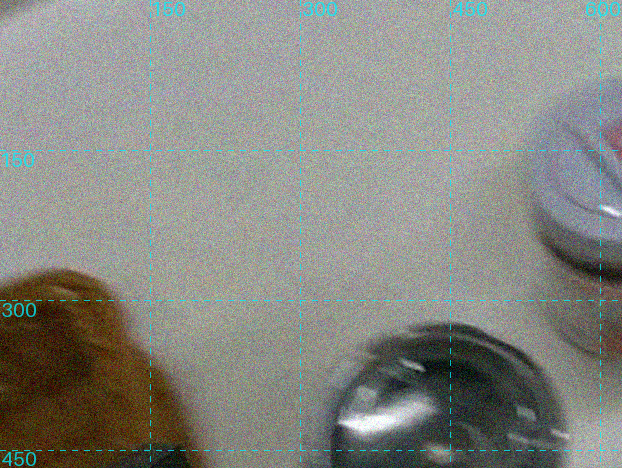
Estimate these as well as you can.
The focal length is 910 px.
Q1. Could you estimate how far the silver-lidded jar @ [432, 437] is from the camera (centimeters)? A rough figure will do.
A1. The silver-lidded jar @ [432, 437] sits about 21 centimeters away.

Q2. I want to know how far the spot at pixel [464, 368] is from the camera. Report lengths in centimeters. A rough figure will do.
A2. Approximately 21 centimeters.

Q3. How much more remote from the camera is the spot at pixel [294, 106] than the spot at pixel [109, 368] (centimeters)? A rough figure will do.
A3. The gap is 12 centimeters.

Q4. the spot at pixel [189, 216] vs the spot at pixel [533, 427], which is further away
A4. Looks like the spot at pixel [189, 216].

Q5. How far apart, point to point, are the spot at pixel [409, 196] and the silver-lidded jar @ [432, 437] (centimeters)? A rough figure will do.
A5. Estimated: 21 centimeters.

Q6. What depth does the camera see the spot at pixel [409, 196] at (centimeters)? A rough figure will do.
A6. Maybe 40 centimeters.

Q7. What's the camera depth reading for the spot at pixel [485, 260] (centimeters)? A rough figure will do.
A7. Depth: 38 centimeters.

